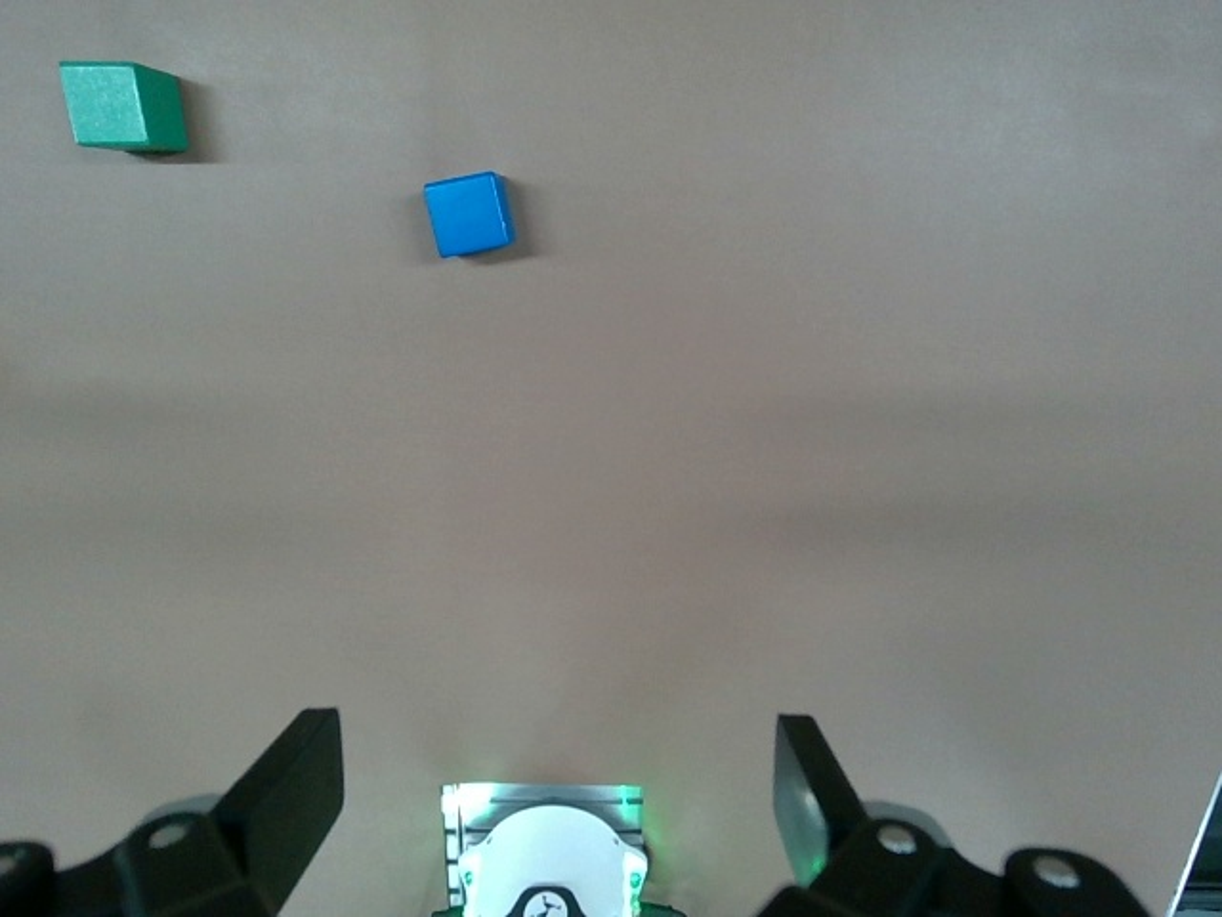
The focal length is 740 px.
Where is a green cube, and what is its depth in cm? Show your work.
Position in the image: (125, 106)
Edge pixels: (123, 62), (123, 149)
Size in the image = 149 - 62 = 87 px
Actual size ≈ 5.3 cm
Distance from the camera = focal length · actual size / size in the image = 740 · 5.3 / 87 = 45.1 cm
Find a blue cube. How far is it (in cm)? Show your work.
Position in the image: (468, 205)
Edge pixels: (431, 222), (508, 206)
Size in the image = √((508 - 431)² + (222 - 206)²) = 79 px
Actual size ≈ 5.4 cm
Distance from the camera = focal length · actual size / size in the image = 740 · 5.4 / 79 = 50.6 cm
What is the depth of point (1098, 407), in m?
0.604
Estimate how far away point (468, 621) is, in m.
0.658
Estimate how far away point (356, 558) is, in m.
0.637
